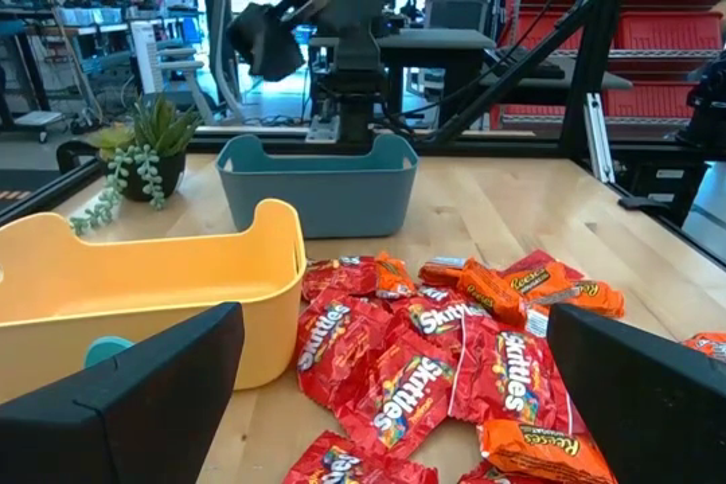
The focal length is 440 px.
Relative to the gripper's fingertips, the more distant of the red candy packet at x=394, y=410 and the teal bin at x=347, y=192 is the teal bin.
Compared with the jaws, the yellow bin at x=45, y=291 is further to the left in the image.
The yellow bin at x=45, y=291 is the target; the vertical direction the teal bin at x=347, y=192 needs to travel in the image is down.
